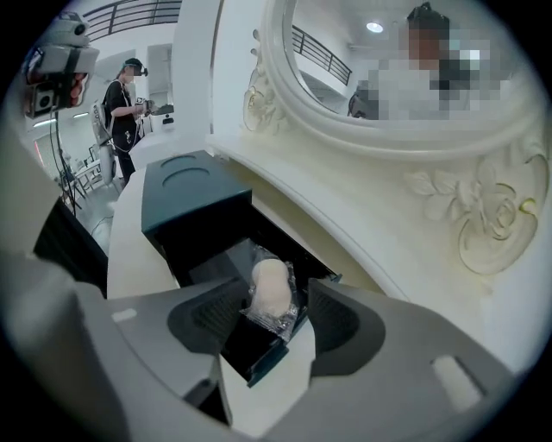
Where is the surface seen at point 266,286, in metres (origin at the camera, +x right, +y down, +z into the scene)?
(-0.010, 0.070, 0.126)

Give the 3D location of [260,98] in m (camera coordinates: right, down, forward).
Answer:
(-0.042, -0.312, 0.266)

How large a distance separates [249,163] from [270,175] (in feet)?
0.190

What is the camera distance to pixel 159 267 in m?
0.148

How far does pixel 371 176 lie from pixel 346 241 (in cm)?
11.8

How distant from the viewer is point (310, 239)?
0.522 feet

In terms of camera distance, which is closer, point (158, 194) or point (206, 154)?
point (158, 194)

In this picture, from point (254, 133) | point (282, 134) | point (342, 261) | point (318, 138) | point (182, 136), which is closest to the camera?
point (342, 261)

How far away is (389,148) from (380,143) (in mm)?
13

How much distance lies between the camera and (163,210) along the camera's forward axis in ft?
0.448

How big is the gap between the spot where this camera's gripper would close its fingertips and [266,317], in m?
0.038

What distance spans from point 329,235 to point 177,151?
43.98 inches

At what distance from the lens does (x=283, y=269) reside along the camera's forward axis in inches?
5.41

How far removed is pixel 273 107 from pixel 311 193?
0.850 ft

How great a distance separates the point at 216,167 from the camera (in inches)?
9.12

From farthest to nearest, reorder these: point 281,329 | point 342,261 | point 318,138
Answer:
point 318,138, point 342,261, point 281,329

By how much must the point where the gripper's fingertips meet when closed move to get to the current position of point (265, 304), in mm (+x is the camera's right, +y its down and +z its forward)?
(-4, 28, 4)

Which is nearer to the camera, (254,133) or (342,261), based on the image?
(342,261)

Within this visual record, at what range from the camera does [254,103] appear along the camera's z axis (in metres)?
0.281

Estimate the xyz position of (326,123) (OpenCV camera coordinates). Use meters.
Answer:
(0.084, -0.159, 0.182)

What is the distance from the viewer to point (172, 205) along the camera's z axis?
0.144 meters

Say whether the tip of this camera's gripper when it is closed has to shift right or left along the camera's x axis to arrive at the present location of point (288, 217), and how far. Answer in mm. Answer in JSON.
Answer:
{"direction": "right", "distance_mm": 24}

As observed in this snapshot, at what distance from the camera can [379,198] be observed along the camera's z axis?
16.1 cm

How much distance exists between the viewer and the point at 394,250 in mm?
112

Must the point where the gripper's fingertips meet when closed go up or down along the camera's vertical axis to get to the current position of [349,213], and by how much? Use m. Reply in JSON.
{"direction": "up", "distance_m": 0.059}

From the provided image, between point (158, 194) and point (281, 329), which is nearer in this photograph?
point (281, 329)

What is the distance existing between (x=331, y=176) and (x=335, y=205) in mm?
74
